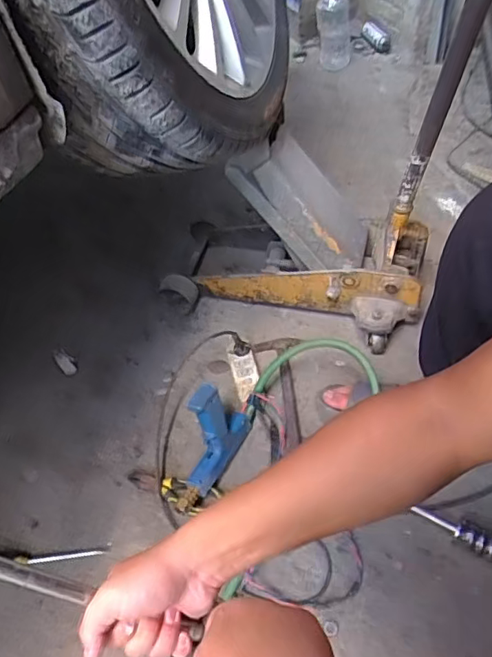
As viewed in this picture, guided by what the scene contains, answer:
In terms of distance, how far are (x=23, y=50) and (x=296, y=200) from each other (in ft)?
1.952

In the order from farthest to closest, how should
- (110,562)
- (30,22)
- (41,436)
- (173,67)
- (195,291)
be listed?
1. (195,291)
2. (41,436)
3. (110,562)
4. (173,67)
5. (30,22)

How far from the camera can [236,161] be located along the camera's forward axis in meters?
0.965

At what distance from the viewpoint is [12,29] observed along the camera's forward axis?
0.498 m

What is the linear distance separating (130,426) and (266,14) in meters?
0.816

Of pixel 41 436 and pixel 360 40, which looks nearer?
pixel 41 436

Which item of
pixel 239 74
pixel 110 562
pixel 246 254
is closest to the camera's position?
pixel 239 74

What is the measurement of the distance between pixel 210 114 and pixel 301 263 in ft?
1.505

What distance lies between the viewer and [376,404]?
448 mm

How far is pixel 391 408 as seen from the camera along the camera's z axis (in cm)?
44.0

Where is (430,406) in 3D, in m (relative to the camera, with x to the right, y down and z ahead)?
(0.151, 0.064, 0.420)

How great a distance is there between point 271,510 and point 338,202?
0.799m

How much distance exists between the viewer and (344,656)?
0.783m

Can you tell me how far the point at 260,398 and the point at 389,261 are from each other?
0.376 m

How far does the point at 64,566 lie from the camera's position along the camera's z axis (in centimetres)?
91.7

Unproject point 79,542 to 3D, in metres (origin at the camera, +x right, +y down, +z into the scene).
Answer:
(-0.292, 0.377, 0.940)

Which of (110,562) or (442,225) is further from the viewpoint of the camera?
(442,225)

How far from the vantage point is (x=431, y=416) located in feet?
1.371

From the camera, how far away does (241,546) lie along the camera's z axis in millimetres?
441

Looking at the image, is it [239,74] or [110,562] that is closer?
[239,74]

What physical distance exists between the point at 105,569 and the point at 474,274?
2.487 ft

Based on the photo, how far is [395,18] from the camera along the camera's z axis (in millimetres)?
1926

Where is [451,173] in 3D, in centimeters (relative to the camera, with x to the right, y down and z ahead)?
(57.9, -43.5, 144.2)
